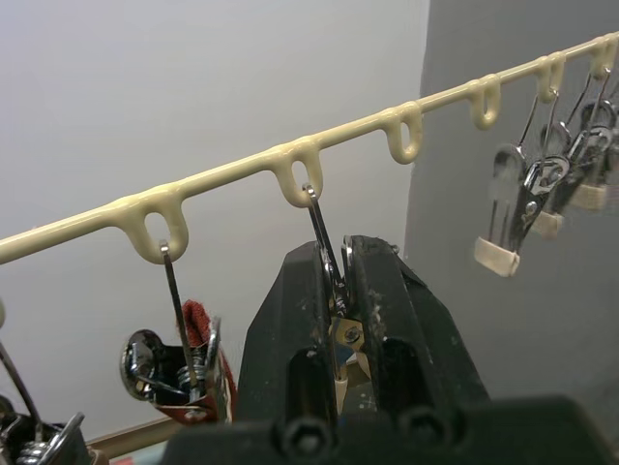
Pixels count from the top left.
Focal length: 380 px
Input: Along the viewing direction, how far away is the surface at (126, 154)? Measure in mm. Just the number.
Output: 603
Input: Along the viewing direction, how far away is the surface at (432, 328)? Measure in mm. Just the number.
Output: 70
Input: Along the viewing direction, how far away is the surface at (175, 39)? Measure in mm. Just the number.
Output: 563
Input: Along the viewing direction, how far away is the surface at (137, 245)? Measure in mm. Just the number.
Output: 111
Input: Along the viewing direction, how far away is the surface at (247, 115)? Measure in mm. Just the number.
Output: 651
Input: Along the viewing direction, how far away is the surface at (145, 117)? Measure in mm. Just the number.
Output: 593
